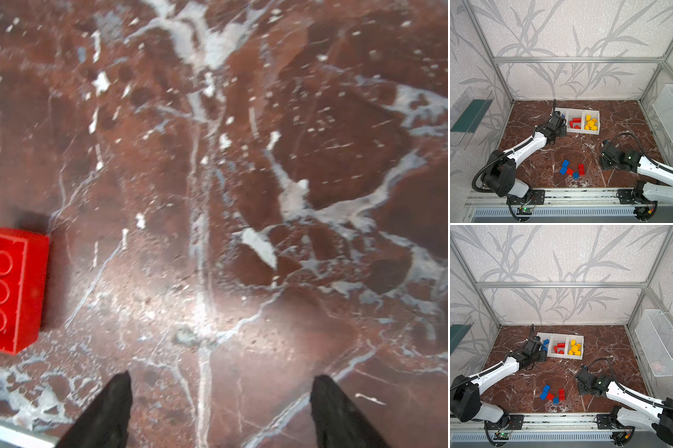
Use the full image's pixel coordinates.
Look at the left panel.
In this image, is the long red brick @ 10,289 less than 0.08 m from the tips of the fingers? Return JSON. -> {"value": false}
